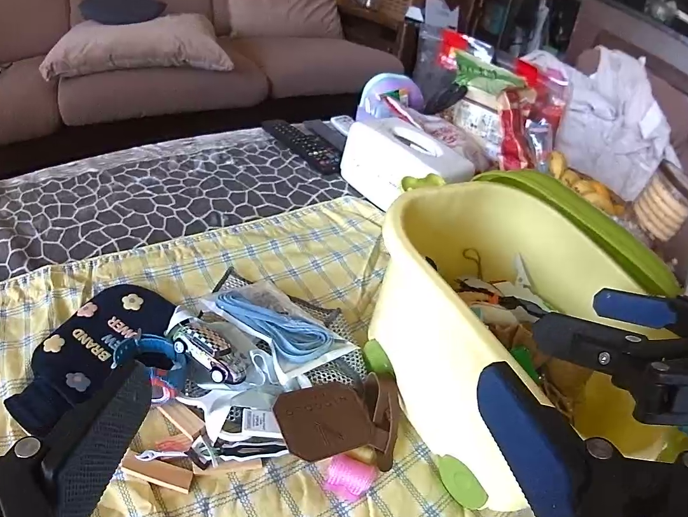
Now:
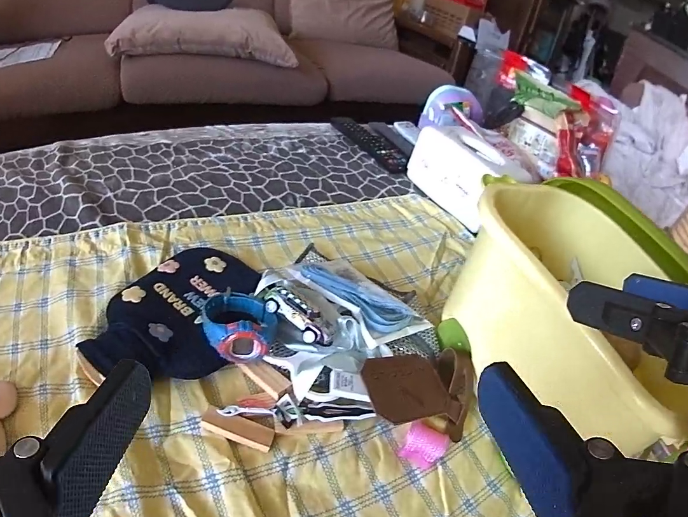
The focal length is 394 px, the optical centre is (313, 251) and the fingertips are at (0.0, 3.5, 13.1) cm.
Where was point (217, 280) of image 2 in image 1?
[134, 319]
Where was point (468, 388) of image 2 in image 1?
[395, 413]
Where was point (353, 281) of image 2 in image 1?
[270, 306]
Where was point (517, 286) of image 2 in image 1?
[431, 308]
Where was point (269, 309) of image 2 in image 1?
[177, 349]
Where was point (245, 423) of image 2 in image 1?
[163, 467]
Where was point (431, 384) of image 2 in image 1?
[353, 414]
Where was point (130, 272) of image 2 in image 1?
[53, 319]
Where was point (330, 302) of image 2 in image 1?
[244, 333]
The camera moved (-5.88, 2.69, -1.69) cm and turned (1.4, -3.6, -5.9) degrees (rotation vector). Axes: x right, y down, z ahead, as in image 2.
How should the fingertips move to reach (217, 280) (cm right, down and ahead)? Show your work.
Same point in image 1: (134, 319)
Lens distortion: too large to triangulate
Depth by eye ≈ 34.8 cm
Right of the camera ≈ -8.7 cm
Down from the camera ≈ 2.6 cm
From the fingertips = (right, down, depth) − fingertips = (-8.7, 2.6, 34.8) − (0.0, 3.5, 13.1) = (-8.7, -0.9, 21.7) cm
Would closing now pinch that exact spot? no
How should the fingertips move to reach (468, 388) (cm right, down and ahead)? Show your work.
Same point in image 1: (395, 413)
Lens distortion: too large to triangulate
Depth by eye ≈ 28.4 cm
Right of the camera ≈ 12.4 cm
Down from the camera ≈ 10.9 cm
From the fingertips = (right, down, depth) − fingertips = (12.4, 10.9, 28.4) − (0.0, 3.5, 13.1) = (12.4, 7.4, 15.3) cm
Would closing now pinch that exact spot? no
